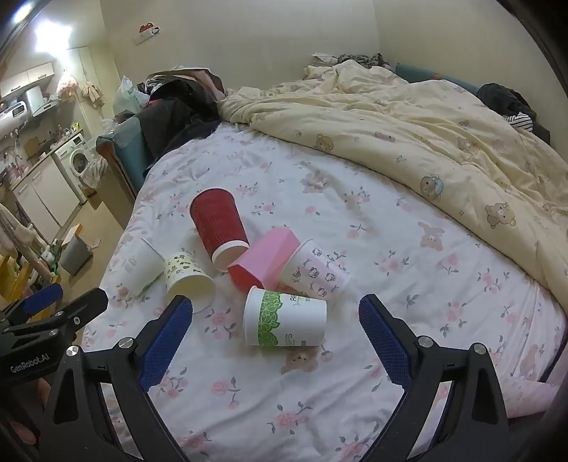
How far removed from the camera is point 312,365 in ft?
0.681

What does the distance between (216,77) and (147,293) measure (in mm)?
1259

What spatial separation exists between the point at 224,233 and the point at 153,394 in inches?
9.81

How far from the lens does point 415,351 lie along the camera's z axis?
0.059 m

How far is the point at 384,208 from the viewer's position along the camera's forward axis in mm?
353

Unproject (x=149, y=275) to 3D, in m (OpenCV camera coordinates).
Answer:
(-0.201, 0.063, 0.307)

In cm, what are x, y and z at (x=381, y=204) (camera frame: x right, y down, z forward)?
(19.3, -5.8, 36.0)

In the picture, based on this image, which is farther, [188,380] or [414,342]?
[188,380]

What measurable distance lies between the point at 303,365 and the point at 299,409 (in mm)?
53

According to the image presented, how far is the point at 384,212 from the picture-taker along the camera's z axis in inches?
13.69

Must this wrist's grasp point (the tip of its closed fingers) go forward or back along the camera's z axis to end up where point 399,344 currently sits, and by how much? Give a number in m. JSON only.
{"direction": "back", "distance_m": 0.063}

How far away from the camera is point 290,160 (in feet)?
1.768

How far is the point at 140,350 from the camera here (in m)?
0.064

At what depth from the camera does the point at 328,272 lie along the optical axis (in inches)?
9.45

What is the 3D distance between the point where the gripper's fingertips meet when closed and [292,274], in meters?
0.121

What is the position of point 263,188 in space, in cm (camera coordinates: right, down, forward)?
(-2.5, -10.5, 47.4)

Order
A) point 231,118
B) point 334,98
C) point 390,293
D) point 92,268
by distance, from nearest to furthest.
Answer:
point 390,293 < point 334,98 < point 231,118 < point 92,268

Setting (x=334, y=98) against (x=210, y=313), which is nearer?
(x=210, y=313)

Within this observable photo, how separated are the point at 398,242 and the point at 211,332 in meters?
0.305

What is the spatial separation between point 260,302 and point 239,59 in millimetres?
1670

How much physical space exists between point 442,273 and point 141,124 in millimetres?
876

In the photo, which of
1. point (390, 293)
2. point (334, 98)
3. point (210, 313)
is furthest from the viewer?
point (334, 98)

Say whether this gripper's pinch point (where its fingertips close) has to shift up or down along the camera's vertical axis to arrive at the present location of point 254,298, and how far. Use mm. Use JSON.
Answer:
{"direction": "down", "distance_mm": 27}

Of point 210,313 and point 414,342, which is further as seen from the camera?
point 210,313

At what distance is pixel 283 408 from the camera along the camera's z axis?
0.576 ft

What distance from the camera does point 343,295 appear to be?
0.272m

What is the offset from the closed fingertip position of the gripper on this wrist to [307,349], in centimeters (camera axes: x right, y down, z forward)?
(3.6, 9.2, 9.6)
